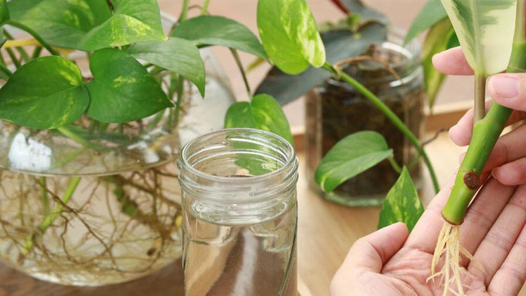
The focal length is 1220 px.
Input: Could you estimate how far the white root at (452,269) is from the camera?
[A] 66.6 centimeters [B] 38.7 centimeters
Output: [A]
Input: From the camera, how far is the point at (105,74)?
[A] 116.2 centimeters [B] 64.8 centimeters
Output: [B]
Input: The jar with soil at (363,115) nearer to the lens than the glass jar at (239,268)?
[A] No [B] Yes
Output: [A]
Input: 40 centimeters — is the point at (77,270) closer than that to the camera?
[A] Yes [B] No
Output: [B]
